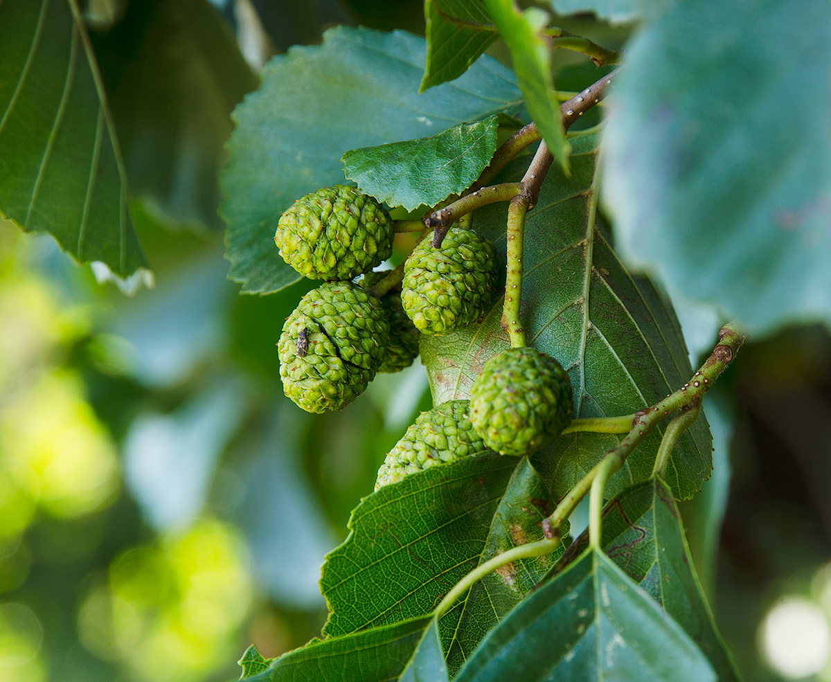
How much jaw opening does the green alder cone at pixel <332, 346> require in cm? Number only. 1.6
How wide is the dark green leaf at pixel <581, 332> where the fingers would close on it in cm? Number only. 4.1
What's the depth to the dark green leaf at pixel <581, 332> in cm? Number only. 16.1
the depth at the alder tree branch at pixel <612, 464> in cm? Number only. 14.1
